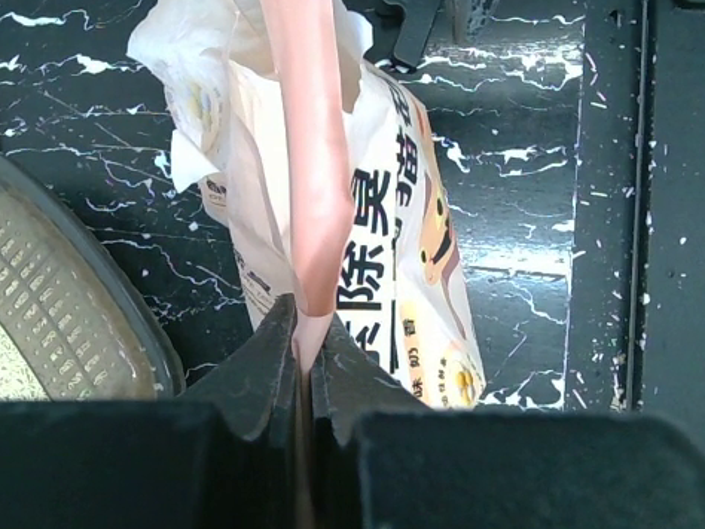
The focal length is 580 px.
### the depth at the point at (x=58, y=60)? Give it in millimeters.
431 mm

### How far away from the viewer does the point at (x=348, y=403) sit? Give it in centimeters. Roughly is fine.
8 cm

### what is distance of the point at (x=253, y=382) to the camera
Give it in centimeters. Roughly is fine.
9 cm

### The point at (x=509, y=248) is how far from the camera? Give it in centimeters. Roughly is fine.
39 cm

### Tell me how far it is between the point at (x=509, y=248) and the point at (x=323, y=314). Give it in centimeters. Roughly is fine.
30 cm

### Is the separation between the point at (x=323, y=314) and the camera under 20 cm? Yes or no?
yes

